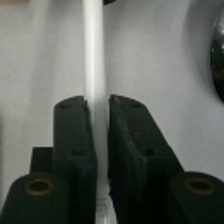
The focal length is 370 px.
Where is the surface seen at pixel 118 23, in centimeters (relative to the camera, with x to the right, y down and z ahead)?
(0.2, -3.4, 14.4)

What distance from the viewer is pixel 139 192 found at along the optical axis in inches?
2.72

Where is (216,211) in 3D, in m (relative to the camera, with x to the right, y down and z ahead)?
(0.016, 0.015, 0.059)

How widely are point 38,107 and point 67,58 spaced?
0.070 feet

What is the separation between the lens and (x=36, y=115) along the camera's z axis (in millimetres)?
137

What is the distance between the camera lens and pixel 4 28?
0.14 meters

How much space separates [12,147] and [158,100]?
0.189 ft

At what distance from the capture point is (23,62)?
13.7 cm

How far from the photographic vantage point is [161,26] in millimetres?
147

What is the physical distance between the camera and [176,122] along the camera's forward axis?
145 millimetres

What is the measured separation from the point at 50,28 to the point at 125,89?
0.04 meters

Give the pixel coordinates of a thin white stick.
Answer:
(93, 24)

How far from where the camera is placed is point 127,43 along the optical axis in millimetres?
144

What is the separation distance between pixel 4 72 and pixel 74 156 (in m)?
0.08

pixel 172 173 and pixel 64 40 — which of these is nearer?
pixel 172 173

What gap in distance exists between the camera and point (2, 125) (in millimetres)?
135

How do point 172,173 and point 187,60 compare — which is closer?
point 172,173
